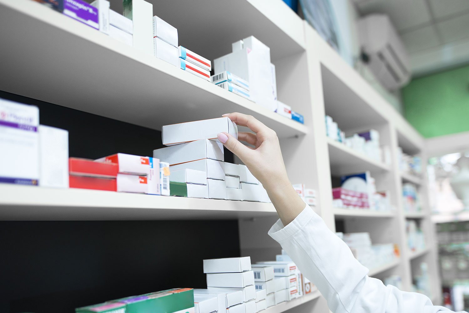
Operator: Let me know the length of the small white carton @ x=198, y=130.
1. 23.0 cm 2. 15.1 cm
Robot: 2
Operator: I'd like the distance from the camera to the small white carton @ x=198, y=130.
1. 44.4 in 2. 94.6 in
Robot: 1
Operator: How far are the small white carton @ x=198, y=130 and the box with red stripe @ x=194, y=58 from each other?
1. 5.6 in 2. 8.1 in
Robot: 1
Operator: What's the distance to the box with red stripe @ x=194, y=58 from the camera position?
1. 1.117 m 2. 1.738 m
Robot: 1
